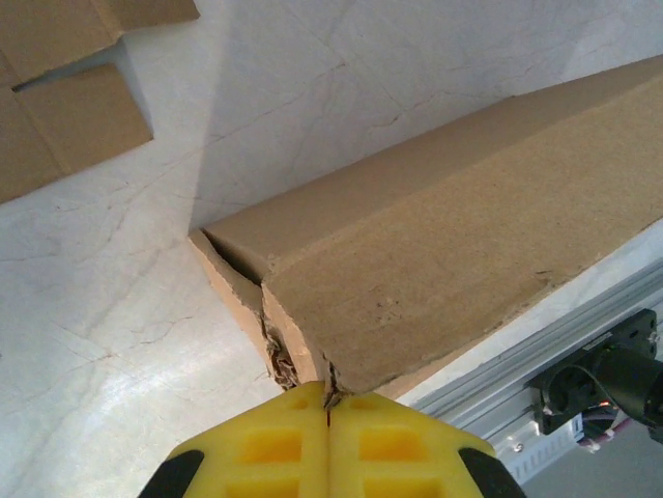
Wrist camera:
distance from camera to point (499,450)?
410 mm

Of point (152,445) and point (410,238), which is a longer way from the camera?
point (152,445)

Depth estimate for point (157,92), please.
228 mm

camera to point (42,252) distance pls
219 mm

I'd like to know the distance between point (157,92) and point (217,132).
38 mm

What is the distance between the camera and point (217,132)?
245 mm

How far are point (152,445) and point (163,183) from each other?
170 mm

